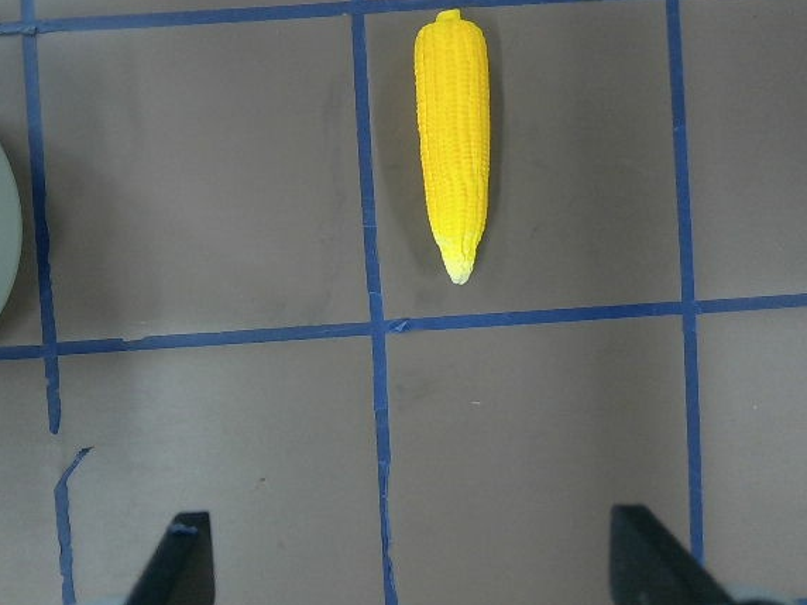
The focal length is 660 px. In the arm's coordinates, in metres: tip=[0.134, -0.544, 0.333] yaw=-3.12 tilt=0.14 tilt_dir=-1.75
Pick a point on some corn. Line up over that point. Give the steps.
Corn: at (450, 50)
Going straight down, the gripper lands at: (367, 379)
Offset right in the picture ≈ 0.060 m
Offset up in the picture ≈ 0.226 m
Picture right, in the arm's axes = (cos(yaw), sin(yaw)) = (cos(-3.12), sin(-3.12)) = (-1.000, -0.022)
Picture up, in the arm's axes = (-sin(yaw), cos(yaw)) = (0.022, -1.000)
Move = offset right × picture right + offset up × picture up = 0.060 × (-1.000, -0.022) + 0.226 × (0.022, -1.000) = (-0.055, -0.227) m
Goal = tip + move = (0.134, -0.544) + (-0.055, -0.227) = (0.079, -0.771) m
Distance to move = √((-0.055)² + (-0.227)²) = 0.234 m
Already lined up (within 0.02 m)? 0.234 ≥ 0.02, so no
